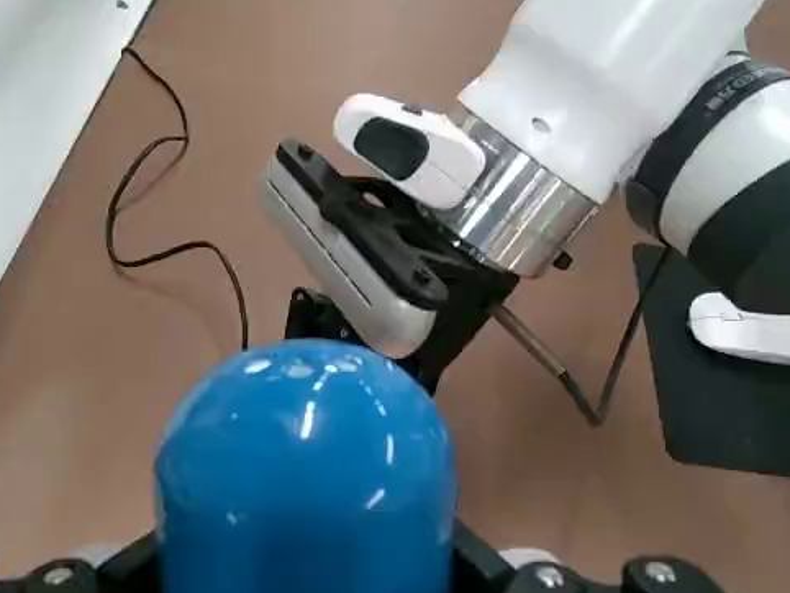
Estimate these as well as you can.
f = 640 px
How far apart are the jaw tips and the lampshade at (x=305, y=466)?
Looks like 5.4 cm.
